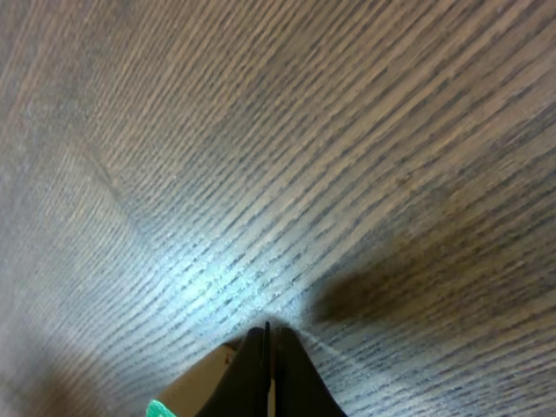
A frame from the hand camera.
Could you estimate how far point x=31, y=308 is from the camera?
About 0.174 m
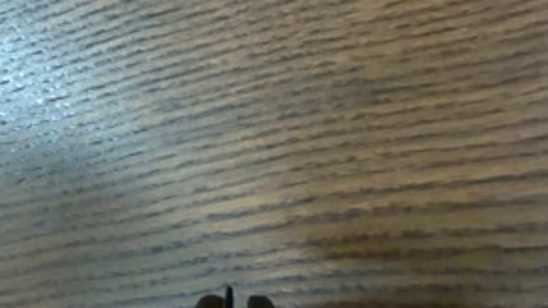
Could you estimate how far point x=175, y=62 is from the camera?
About 0.111 m
